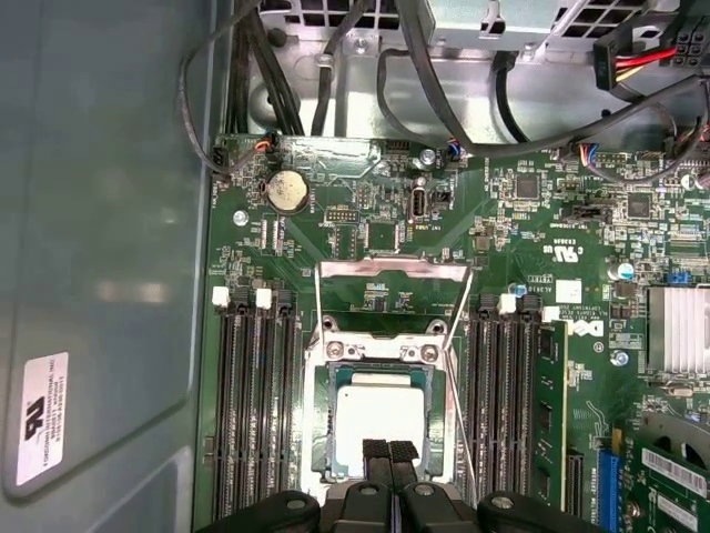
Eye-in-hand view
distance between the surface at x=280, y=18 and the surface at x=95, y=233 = 0.16 meters
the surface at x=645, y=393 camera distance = 0.22 meters
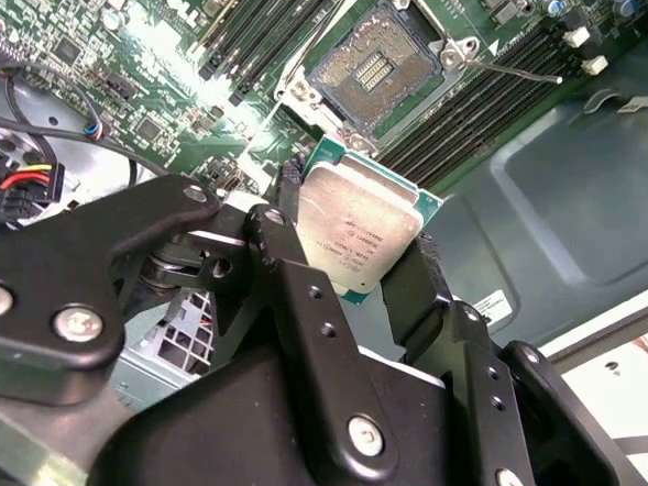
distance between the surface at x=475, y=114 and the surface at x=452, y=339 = 0.19 meters
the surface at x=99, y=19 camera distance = 0.23 meters
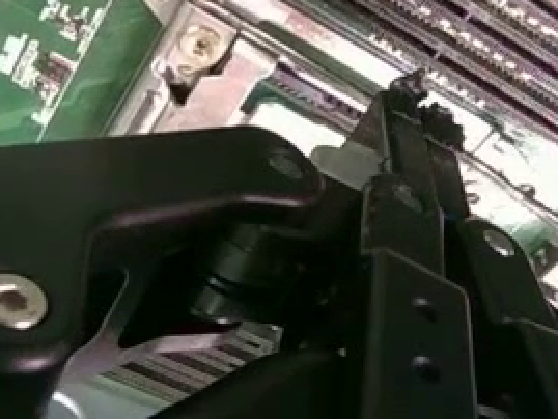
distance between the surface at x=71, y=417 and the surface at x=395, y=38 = 0.14 meters
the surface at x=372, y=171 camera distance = 0.14 meters
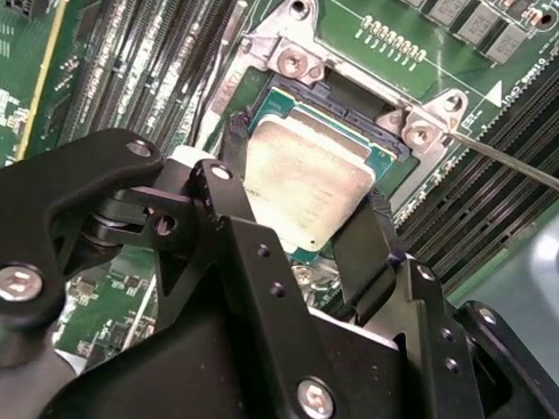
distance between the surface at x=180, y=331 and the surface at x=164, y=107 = 0.09 meters
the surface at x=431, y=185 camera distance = 0.16 meters
